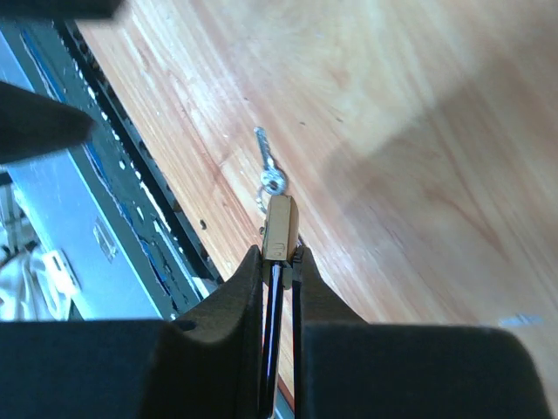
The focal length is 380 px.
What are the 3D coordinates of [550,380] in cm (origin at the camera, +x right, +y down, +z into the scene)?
(9.5, 6.0, 12.6)

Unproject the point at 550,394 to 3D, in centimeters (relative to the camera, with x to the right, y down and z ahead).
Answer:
(9.6, 6.6, 12.8)

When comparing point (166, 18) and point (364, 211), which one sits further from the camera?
point (166, 18)

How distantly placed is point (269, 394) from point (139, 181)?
0.836 ft

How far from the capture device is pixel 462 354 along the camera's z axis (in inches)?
1.25

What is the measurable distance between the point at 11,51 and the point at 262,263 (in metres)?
0.460

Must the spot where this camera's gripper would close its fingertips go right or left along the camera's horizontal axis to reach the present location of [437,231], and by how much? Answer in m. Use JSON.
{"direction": "right", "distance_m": 0.057}

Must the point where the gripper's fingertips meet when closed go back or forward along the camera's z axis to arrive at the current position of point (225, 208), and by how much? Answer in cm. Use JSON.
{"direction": "forward", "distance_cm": 8.6}

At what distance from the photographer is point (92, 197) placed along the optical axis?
41.0cm

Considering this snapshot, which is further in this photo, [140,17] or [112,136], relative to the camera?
[112,136]

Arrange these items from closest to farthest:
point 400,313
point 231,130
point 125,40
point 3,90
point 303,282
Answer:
point 303,282
point 3,90
point 400,313
point 231,130
point 125,40

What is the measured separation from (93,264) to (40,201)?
18.1 cm

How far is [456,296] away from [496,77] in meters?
0.080

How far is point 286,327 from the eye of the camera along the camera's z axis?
0.241 feet

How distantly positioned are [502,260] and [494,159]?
0.116ft

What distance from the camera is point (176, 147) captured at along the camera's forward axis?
250mm

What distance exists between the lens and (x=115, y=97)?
1.025 feet

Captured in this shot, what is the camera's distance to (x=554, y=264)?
0.366 ft

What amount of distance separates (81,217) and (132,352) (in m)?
0.498

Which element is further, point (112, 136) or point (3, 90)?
point (112, 136)

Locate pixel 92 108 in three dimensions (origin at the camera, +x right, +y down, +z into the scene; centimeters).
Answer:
(-16.0, -8.7, 33.0)

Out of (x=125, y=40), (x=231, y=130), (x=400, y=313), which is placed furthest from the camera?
(x=125, y=40)

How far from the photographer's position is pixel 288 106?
0.548 feet

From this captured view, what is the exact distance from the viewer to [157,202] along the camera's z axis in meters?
0.312

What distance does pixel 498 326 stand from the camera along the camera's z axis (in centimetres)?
13.3

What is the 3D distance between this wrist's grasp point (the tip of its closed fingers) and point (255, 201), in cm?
6.6

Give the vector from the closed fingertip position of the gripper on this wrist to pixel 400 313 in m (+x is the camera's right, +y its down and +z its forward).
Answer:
(0.052, 0.028, 0.015)
